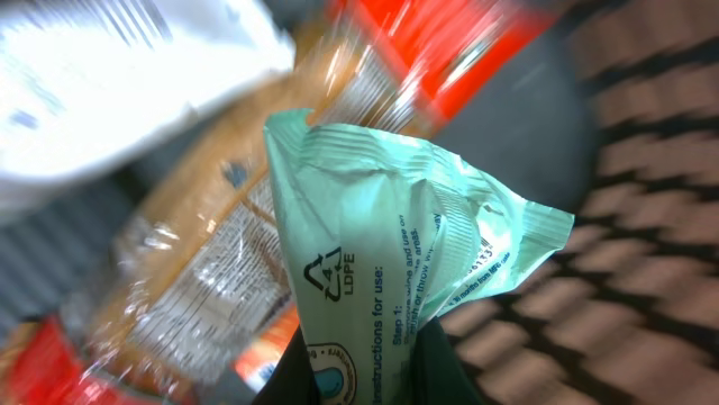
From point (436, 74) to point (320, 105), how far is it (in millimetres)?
52

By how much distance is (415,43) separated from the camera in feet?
0.496

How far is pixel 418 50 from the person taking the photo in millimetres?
152

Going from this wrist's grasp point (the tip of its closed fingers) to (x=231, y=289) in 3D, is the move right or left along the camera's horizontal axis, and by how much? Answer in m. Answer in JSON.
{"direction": "left", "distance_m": 0.055}

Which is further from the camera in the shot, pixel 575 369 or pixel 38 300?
pixel 38 300

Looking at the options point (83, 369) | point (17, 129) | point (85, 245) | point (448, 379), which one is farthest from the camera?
point (85, 245)

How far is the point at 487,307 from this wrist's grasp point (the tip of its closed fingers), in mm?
127

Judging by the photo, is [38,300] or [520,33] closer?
[520,33]

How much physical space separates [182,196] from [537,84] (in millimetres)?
191

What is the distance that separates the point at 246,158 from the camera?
0.155 meters

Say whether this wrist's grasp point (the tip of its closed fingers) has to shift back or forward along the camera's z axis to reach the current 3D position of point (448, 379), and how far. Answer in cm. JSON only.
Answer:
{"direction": "back", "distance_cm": 3.4}

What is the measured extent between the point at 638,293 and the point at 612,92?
3.96 inches

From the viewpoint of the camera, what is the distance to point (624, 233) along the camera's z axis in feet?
0.583

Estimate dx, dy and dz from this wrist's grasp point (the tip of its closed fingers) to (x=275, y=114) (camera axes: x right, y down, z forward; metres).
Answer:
(-0.035, -0.071, 0.057)

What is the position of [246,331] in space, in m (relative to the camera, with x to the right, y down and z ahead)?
(-0.052, 0.057, 0.164)

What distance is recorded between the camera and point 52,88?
138 millimetres

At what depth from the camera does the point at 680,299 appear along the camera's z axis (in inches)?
5.46

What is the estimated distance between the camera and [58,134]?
0.142 metres

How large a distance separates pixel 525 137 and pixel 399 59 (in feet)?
0.318

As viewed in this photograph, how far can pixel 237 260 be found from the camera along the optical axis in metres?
0.157

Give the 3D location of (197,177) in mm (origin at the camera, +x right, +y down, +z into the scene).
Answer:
(-71, -12, 157)

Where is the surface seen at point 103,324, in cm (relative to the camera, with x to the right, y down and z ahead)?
(-11.3, 5.3, 15.8)

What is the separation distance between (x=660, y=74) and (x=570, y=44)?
0.149ft

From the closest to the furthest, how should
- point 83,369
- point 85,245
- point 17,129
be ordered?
point 17,129 → point 83,369 → point 85,245

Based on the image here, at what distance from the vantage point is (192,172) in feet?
0.521

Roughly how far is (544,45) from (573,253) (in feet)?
0.368
